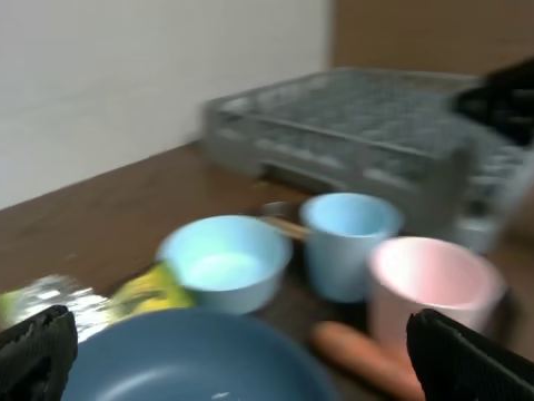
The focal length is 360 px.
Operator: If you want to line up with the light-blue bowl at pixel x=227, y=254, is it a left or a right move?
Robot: left
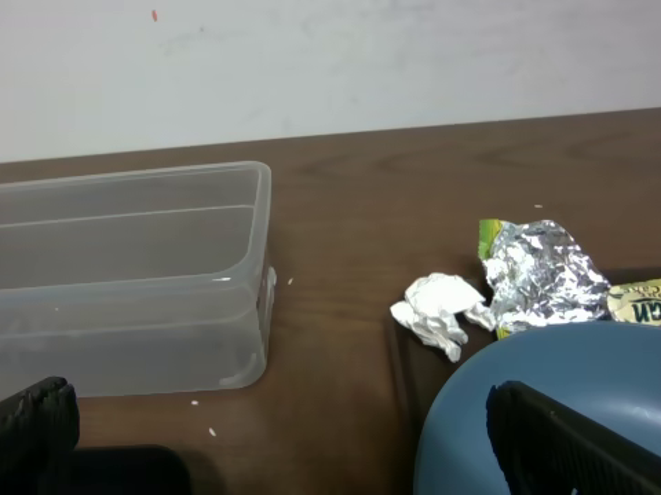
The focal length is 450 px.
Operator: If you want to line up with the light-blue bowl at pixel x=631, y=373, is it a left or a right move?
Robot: right
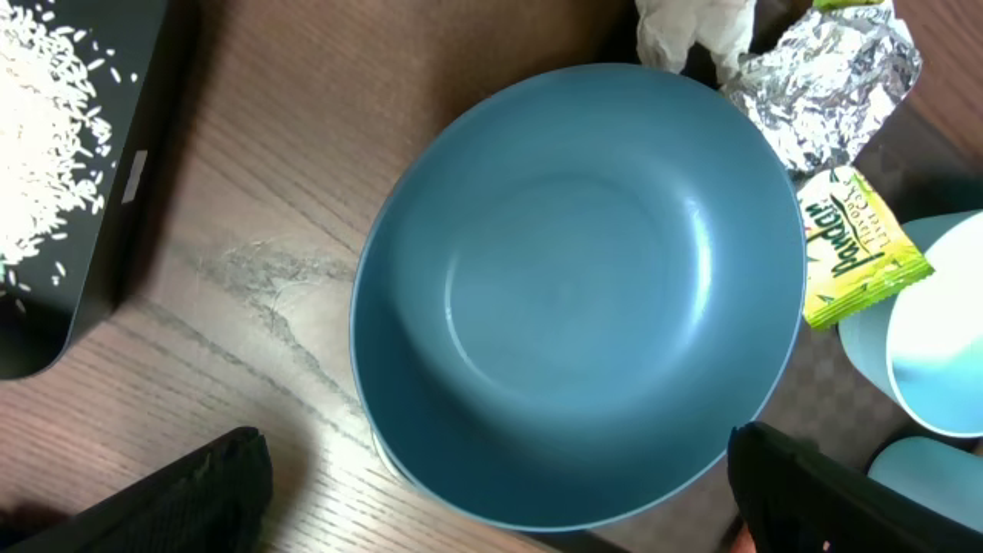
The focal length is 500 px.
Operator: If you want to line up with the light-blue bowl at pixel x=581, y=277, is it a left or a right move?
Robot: right
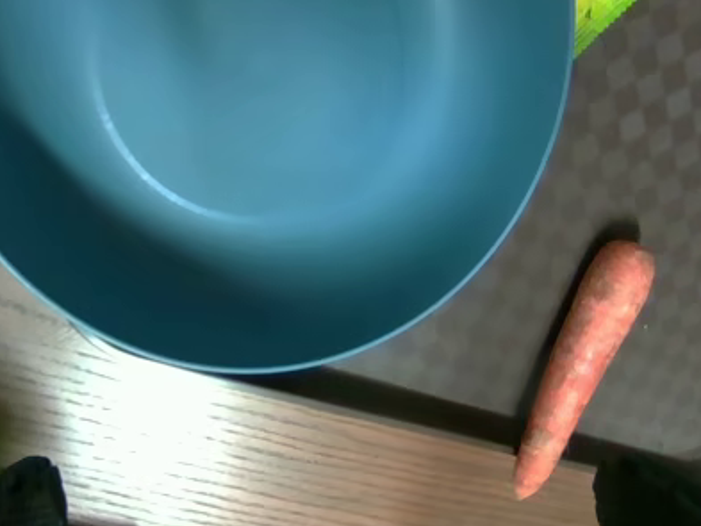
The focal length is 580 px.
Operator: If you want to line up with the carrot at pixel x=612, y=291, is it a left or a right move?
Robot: right
